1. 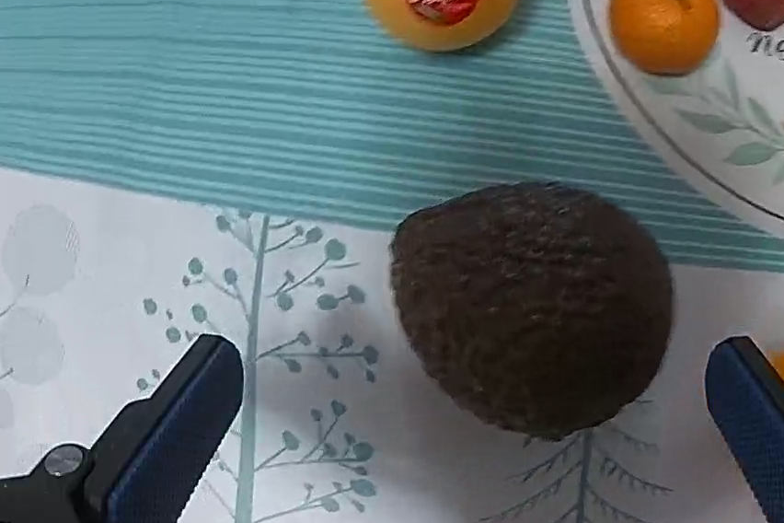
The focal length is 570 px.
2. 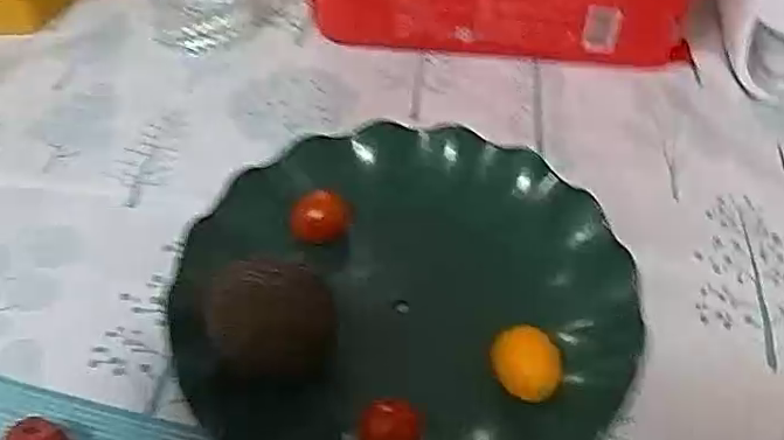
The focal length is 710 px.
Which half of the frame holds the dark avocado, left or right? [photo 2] left
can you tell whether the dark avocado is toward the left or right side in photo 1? right
